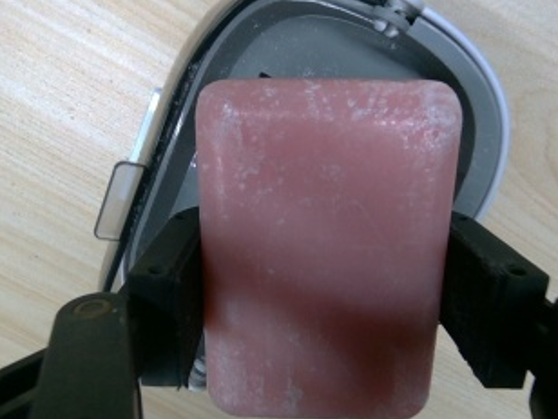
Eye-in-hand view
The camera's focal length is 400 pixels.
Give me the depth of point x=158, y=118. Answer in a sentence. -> The distance from the camera to point x=158, y=118 comes out to 14.4 cm.
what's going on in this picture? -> a black gripper is holding a pink bar that looks like soap over a grey container on a pale wood-grain surface.
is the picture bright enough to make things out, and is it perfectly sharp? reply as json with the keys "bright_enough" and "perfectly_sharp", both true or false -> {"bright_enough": true, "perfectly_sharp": false}
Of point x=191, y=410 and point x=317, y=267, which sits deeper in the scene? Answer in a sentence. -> Seen from the camera, of point x=191, y=410 and point x=317, y=267 the further one is point x=191, y=410.
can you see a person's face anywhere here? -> no, there's no face in view.
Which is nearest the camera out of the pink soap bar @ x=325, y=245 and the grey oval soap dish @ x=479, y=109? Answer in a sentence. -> For the pink soap bar @ x=325, y=245 versus the grey oval soap dish @ x=479, y=109, closer to the camera is the pink soap bar.
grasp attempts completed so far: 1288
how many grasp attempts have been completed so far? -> 1288 grasp attempts
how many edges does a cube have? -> a cube has 12 edges.
